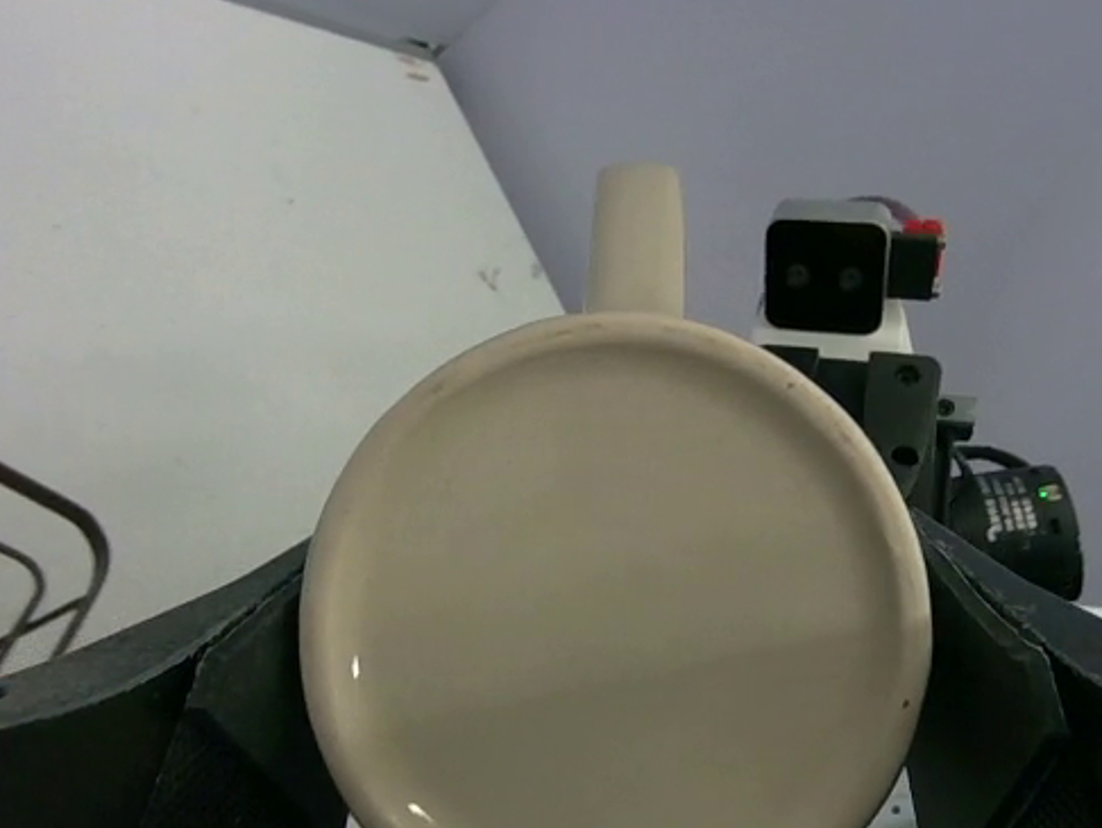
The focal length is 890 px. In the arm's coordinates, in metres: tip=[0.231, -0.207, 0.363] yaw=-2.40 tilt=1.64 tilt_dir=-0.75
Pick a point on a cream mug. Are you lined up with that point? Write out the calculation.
Cream mug: pixel (615, 624)
Spot straight below the gripper: left of the picture
Error right in the picture ~ -0.027 m, ignoring height (the point only appears right of the landing spot because of the viewpoint)
Error up in the picture ~ -0.035 m
Picture right, in the arm's axes = (cos(yaw), sin(yaw)) = (cos(-2.40), sin(-2.40)) = (-0.737, -0.675)
Picture up, in the arm's axes = (-sin(yaw), cos(yaw)) = (0.675, -0.737)
Move = error right * picture right + error up * picture up = -0.027 * (-0.737, -0.675) + (-0.035) * (0.675, -0.737) = (-0.004, 0.044) m
New position = tip + move = (0.231, -0.207) + (-0.004, 0.044) = (0.227, -0.163) m
Length of the move = sqrt((-0.004)**2 + 0.044**2) = 0.044 m
Lined up (within 0.02 m)? 0.044 >= 0.02, so no
